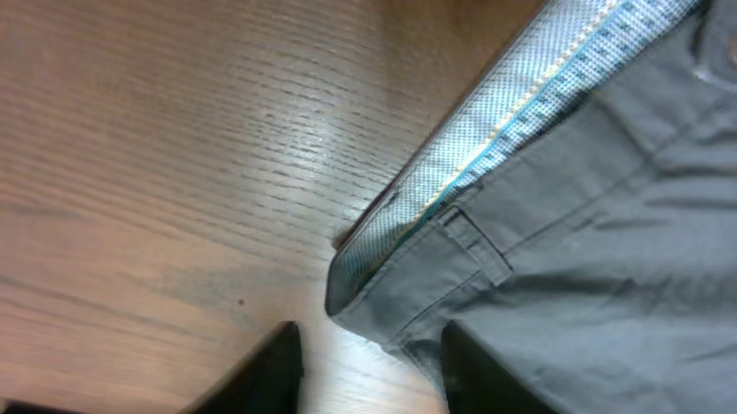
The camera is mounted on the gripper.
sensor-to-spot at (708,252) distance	180mm.
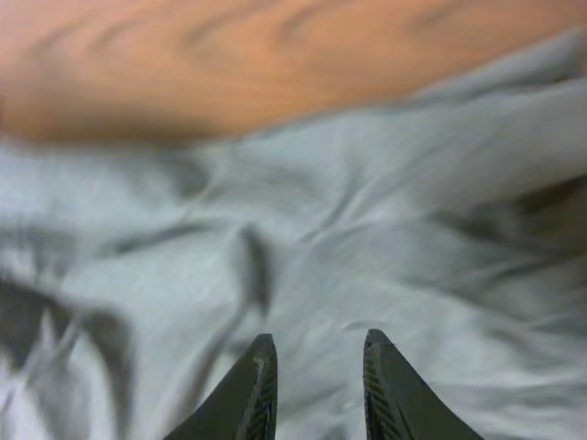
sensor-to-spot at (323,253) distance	237mm.
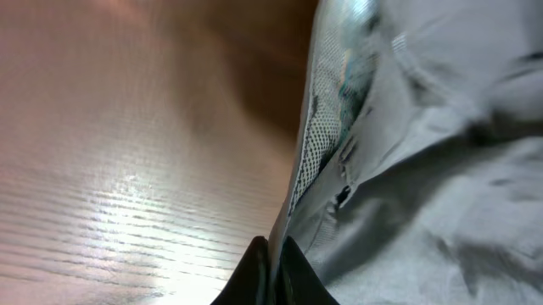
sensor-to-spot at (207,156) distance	199mm.
